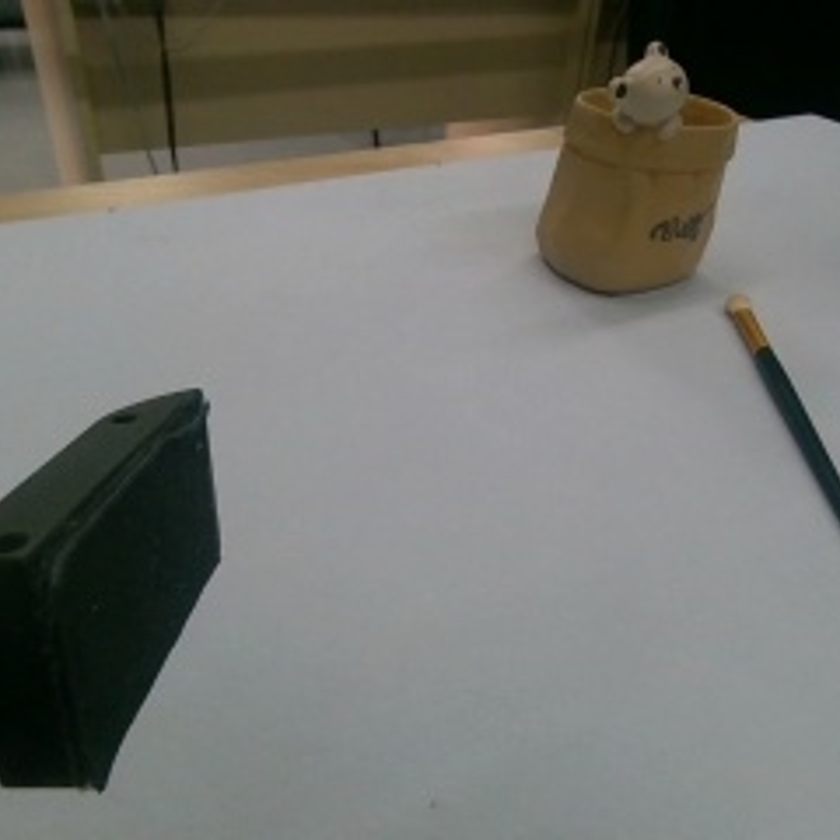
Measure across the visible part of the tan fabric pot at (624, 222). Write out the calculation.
Physical size ≈ 7.2 cm
Edge pixels: (605, 293), (652, 132)
Size in the image = √((652 - 605)² + (293 - 132)²) = 168 px
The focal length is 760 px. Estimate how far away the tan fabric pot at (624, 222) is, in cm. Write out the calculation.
Distance from the camera = focal length · physical size / size in the image = 760 · 7.2 / 168 = 32.6 cm
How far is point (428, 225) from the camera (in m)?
0.41
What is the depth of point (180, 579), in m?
0.09
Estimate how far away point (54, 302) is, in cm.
31.0
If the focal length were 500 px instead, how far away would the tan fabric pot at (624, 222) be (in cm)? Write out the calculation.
Distance from the camera = focal length · physical size / size in the image = 500 · 7.2 / 168 = 21.4 cm
